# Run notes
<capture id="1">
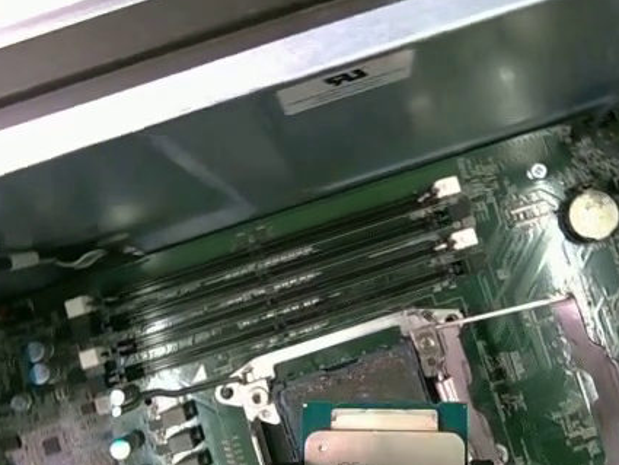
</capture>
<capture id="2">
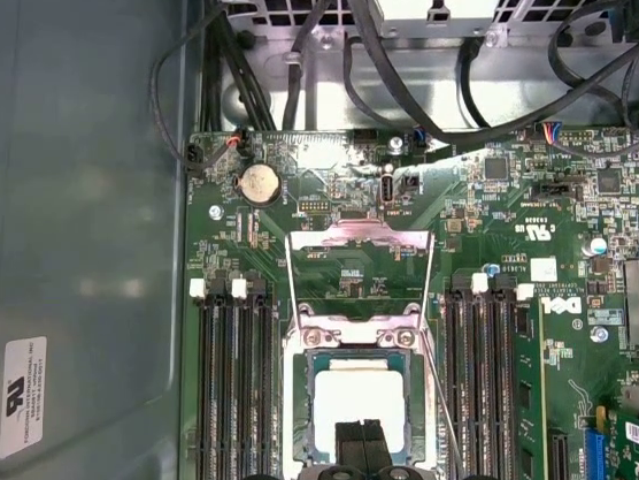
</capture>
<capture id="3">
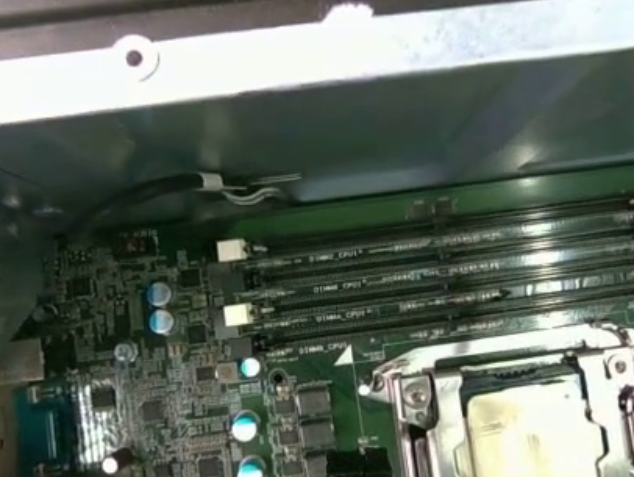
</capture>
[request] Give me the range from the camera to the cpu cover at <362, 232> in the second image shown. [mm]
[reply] Roughly 235 millimetres.
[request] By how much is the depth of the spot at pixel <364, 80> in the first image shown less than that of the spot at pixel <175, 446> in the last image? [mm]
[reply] 77 millimetres.
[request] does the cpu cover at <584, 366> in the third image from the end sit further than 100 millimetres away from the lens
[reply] Yes.
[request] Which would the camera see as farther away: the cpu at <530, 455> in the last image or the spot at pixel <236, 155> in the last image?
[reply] The cpu at <530, 455> in the last image.
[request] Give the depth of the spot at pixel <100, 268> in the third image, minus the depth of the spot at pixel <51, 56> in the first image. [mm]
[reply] 120 millimetres.
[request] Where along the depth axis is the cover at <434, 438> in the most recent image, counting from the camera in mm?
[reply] Roughly 202 millimetres.
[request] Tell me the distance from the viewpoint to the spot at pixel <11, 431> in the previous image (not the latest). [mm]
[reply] Roughly 120 millimetres.
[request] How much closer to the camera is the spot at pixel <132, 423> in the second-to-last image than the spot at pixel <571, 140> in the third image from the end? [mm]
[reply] 43 millimetres.
